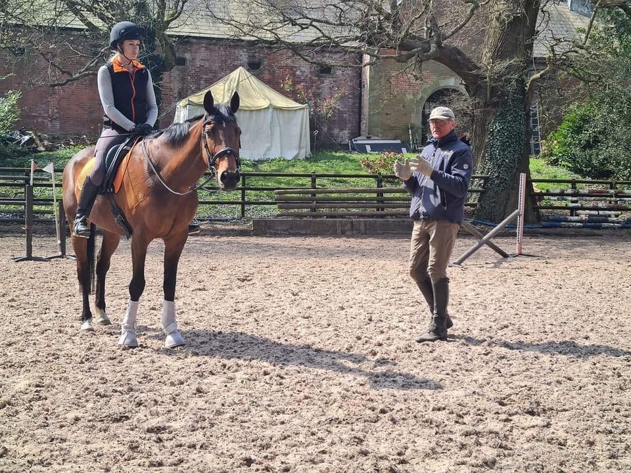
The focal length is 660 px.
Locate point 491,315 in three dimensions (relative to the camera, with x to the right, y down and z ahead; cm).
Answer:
(201, 90, 750)

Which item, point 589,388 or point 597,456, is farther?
point 589,388

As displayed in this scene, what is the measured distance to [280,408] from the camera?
4684 millimetres

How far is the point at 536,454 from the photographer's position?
398 cm

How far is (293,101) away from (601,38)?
11.5 meters

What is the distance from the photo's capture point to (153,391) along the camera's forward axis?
4.98 meters

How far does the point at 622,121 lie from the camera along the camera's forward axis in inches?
848

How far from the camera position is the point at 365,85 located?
97.2 ft

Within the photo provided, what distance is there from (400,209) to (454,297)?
8.21 m

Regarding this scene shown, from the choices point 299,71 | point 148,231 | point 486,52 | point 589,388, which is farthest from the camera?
point 299,71

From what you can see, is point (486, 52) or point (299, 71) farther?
point (299, 71)

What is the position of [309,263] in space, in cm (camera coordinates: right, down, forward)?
(-11, 46, 1137)

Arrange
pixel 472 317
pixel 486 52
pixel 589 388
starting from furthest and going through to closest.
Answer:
pixel 486 52 → pixel 472 317 → pixel 589 388

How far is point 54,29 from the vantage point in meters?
20.2

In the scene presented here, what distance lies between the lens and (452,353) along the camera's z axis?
604 cm

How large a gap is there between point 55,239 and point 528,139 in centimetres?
1159

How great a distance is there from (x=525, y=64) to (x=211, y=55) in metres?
16.3

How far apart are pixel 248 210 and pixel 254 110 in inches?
322

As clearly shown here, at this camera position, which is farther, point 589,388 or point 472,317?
point 472,317

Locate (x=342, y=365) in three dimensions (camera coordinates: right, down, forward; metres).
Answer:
(0.24, 1.12, 5.70)

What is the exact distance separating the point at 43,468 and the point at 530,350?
14.2 feet

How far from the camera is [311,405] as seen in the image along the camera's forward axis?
4.77 m

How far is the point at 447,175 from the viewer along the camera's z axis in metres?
6.05
